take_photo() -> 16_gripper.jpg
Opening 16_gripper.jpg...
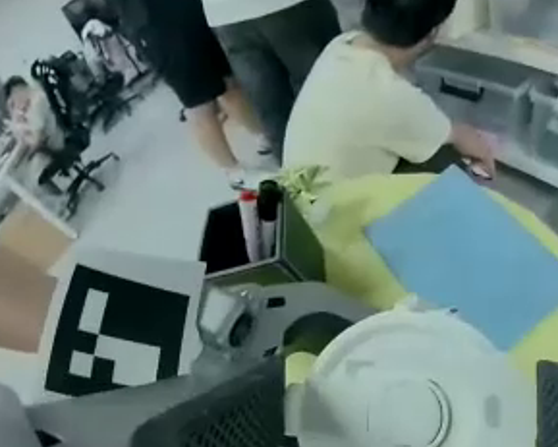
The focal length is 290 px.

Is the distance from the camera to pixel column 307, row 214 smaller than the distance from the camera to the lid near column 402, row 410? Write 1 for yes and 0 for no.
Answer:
0
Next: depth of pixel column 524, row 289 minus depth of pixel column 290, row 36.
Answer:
approximately -568 mm
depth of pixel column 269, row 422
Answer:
approximately 83 mm
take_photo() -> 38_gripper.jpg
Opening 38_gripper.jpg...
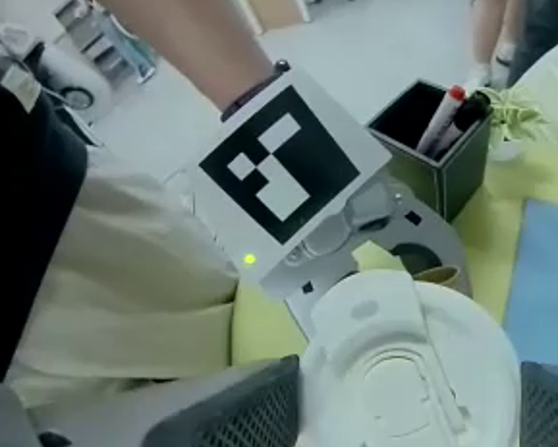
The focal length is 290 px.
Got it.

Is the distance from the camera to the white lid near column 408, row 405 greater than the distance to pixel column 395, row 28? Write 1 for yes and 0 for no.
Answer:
0
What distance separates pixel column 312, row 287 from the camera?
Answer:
approximately 177 mm
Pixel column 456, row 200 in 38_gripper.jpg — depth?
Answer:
approximately 263 mm
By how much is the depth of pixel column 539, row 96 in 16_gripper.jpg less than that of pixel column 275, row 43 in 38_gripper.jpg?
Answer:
1740 mm
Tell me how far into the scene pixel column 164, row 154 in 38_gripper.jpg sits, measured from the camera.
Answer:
approximately 2127 mm
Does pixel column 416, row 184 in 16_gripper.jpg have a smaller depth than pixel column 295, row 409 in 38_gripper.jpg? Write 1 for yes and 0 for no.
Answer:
0
